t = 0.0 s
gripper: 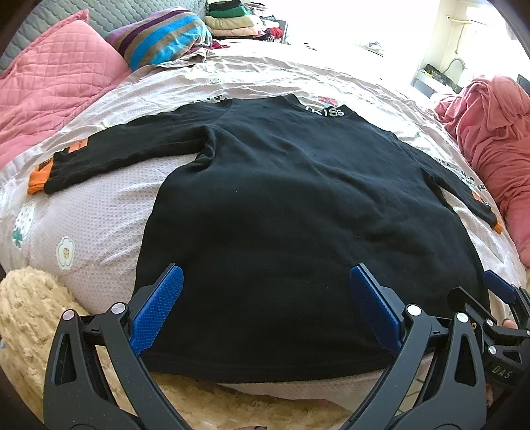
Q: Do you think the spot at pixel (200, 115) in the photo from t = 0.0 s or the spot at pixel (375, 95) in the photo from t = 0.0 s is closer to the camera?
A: the spot at pixel (200, 115) in the photo from t = 0.0 s
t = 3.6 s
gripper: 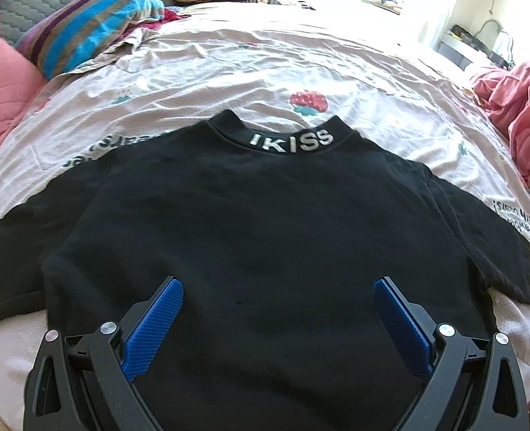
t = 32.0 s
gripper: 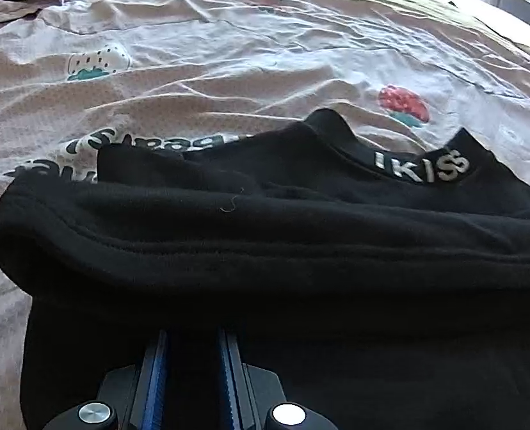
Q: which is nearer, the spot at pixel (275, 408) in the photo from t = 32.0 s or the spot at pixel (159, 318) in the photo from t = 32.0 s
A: the spot at pixel (275, 408) in the photo from t = 32.0 s
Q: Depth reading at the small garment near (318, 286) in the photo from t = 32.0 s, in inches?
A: 5.0 inches
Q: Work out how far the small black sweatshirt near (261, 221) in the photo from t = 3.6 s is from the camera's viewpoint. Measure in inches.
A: 7.3 inches
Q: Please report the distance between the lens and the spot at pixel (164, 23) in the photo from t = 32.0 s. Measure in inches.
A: 16.2 inches
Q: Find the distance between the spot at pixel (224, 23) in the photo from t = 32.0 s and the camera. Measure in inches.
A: 16.7 inches
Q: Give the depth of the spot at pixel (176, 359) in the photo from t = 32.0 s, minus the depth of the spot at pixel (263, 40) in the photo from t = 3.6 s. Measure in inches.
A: -12.4 inches
